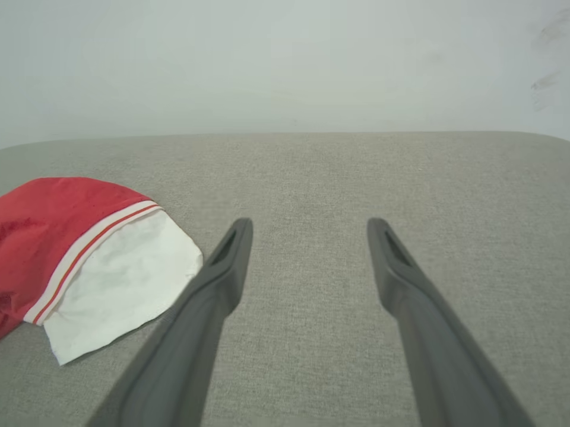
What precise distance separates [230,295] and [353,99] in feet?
1.869

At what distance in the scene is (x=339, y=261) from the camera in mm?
258

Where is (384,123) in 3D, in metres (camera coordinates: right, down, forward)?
(0.209, -0.190, 0.593)

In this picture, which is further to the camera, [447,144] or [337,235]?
[447,144]

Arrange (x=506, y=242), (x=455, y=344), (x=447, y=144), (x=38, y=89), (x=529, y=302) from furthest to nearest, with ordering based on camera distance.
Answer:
(x=38, y=89) → (x=447, y=144) → (x=506, y=242) → (x=529, y=302) → (x=455, y=344)

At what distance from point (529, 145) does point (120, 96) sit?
2.570ft

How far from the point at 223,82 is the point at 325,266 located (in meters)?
0.493

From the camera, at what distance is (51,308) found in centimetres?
25.5

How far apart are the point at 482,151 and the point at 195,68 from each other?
21.25 inches

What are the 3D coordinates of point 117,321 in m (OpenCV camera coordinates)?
(-0.137, 0.088, 0.246)

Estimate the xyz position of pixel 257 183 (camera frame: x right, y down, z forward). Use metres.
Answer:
(-0.033, -0.037, 0.358)

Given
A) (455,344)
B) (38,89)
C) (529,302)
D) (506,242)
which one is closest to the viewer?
(455,344)

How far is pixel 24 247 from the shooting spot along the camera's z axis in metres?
0.257

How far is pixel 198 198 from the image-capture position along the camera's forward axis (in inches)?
13.71

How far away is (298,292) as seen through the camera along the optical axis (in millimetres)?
242

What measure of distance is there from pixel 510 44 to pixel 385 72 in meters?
0.214

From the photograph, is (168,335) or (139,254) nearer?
(168,335)

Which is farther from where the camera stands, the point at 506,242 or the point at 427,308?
the point at 506,242

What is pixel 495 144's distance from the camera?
0.381m

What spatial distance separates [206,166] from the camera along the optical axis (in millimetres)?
405

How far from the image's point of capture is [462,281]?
0.228 m

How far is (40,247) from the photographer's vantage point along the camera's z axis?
0.856 ft

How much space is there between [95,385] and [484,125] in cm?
70.9
